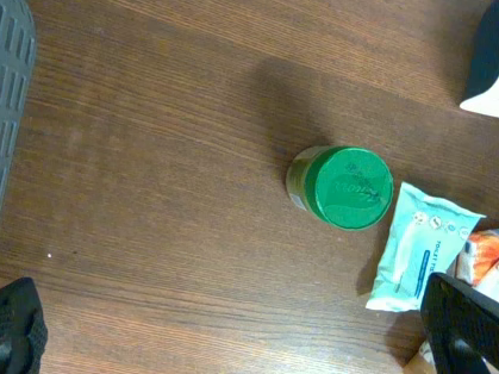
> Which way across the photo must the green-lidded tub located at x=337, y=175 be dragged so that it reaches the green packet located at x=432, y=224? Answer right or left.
right
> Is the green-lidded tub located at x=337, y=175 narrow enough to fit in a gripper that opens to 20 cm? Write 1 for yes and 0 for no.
1
